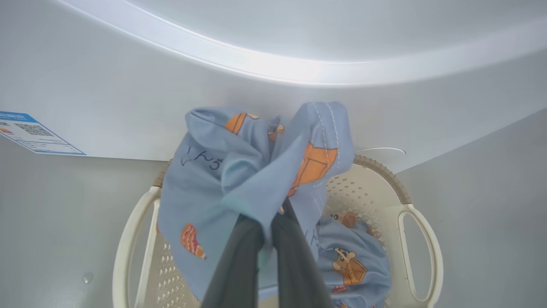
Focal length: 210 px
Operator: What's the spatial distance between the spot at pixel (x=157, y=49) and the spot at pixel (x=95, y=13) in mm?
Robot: 36mm
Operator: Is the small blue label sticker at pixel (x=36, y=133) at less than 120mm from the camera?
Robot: no
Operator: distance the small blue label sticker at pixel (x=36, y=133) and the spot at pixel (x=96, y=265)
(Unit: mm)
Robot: 170mm
